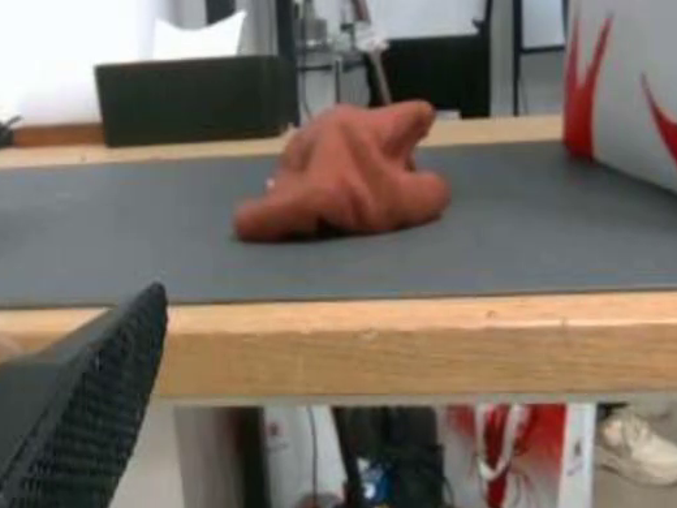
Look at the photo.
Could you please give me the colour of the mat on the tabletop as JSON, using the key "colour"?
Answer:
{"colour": "grey"}
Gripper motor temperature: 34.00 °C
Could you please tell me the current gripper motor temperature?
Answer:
34.00 °C
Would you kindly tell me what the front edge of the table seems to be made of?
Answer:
It seems to be made of wood.
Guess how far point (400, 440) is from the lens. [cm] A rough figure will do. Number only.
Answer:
155
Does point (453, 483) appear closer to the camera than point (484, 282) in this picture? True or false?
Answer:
False.
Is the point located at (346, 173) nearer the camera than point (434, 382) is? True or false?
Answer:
False.
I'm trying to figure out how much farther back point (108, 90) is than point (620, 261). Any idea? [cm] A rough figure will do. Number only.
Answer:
54
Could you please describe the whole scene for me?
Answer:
A crumpled, soft-looking object rests on a mat on top of a table, with part of a box or bag with a printed pattern at the right. A dark gripper finger reaches in from the lower left. Behind the table is a cluttered indoor space with some equipment, and various items are visible beneath the tabletop.
